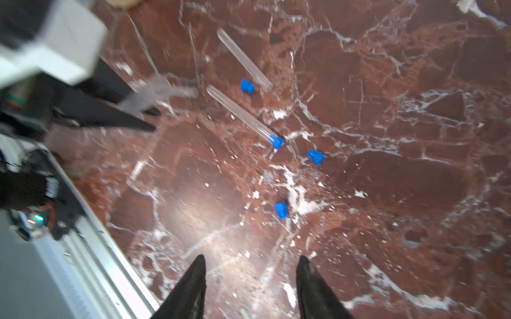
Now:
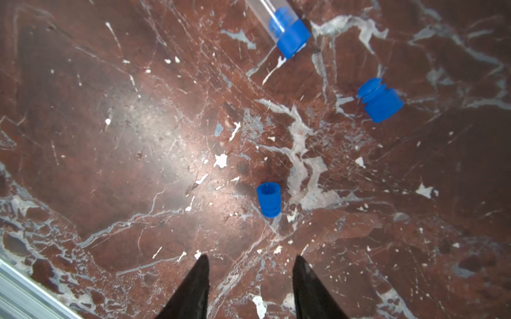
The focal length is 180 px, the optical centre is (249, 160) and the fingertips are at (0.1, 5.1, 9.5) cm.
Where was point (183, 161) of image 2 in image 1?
[239, 198]
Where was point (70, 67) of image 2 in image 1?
[195, 166]
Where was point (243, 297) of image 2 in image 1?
[277, 286]
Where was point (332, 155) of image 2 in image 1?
[306, 183]
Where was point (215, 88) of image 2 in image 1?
[251, 164]
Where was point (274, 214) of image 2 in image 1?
[286, 219]
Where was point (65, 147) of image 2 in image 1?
[187, 200]
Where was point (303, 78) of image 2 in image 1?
[285, 154]
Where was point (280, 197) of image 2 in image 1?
[286, 209]
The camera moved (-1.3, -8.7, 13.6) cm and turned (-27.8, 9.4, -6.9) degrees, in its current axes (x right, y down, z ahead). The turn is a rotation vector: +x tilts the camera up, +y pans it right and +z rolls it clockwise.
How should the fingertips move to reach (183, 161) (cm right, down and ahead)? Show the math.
Same point in image 1: (239, 198)
Lens distortion: small, but non-square pixels can throw off triangulation
Depth ≈ 13.0 cm
Right of the camera = (x - centre x) × depth / focal length = (183 - 249) × 13.0 / 180 = -4.8 cm
Down from the camera = (y - centre y) × depth / focal length = (161 - 160) × 13.0 / 180 = 0.1 cm
Offset = (right, down, depth) - fingertips = (-4.8, 0.1, 13.0) - (0.1, 5.1, 9.5) = (-4.9, -5.0, 3.5) cm
Is that point where the fingertips would close? no
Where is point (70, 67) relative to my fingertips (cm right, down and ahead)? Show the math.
Same point in image 1: (195, 166)
Lens distortion: small
Without the rotation = (195, 166) rotated by (27.8, -9.4, 6.9) degrees = (157, 59)
Disparity in x = 157 - 70 = 87 px
Pixels from centre = 157 - 249 = -92 px
Depth = (focal length × move right - pixels from centre × move ahead) / disparity = (180 × (-1.3) - (-92) × 13.6) / 87 = (-234 - (-1251.2)) / 87 = 1017.2 / 87 = 11.7 cm
Right of the camera ≈ -11.7 cm
Down from the camera ≈ -5.7 cm
Offset = (right, down, depth) - fingertips = (-11.7, -5.7, 11.7) - (0.1, 5.1, 9.5) = (-11.8, -10.8, 2.2) cm
Is that point where the fingertips would close? no
